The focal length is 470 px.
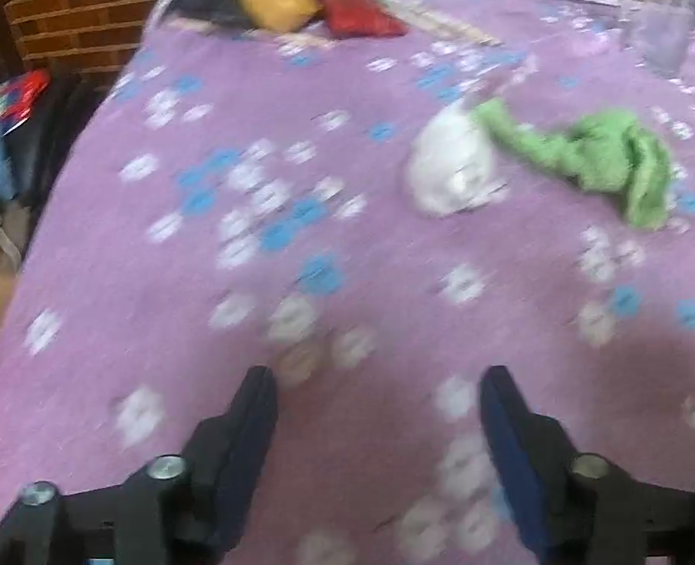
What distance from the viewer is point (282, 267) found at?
0.850 ft

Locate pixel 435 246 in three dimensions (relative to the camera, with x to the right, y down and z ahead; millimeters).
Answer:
(52, -21, 270)

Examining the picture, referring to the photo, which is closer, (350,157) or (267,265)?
(267,265)

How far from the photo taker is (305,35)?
0.42 metres

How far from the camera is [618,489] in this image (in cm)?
6.6

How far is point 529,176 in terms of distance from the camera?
30.8 cm

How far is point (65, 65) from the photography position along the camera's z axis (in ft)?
2.78

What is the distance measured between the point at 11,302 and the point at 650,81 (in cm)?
64.5

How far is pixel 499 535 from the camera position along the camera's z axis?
178mm

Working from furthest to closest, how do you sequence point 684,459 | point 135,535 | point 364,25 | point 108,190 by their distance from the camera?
point 364,25
point 108,190
point 684,459
point 135,535

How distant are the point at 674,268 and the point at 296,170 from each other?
0.27 meters

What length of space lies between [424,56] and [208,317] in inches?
12.67

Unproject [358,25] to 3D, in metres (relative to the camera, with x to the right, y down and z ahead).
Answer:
(0.008, -0.253, 0.407)

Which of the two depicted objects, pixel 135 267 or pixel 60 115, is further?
pixel 60 115

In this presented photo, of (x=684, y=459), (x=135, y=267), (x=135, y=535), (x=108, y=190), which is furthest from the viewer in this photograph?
(x=108, y=190)

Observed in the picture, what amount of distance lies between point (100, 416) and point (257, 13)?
0.38 metres

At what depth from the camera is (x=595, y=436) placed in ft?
0.66

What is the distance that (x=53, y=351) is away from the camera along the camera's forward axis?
0.22m

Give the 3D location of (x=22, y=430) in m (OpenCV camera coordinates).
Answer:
(-0.174, 0.081, 0.193)

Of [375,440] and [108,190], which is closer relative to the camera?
[375,440]

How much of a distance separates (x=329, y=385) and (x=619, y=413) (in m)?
0.15

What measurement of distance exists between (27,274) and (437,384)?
0.26m

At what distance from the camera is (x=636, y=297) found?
249mm
